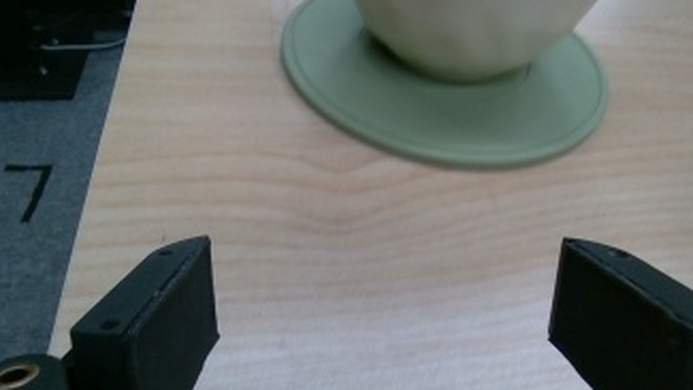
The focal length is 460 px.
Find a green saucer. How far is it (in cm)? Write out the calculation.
Pixel: (510, 120)
Edges: (282, 51), (601, 119)
Apparent size = sqrt((601 - 282)^2 + (119 - 51)^2) = 326 px
Actual size ≈ 14.8 cm
Distance from the camera = focal length * actual size / apparent size = 460 * 14.8 / 326 = 20.9 cm
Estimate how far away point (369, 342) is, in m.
0.139
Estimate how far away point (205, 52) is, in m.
0.218
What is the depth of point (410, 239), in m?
0.162
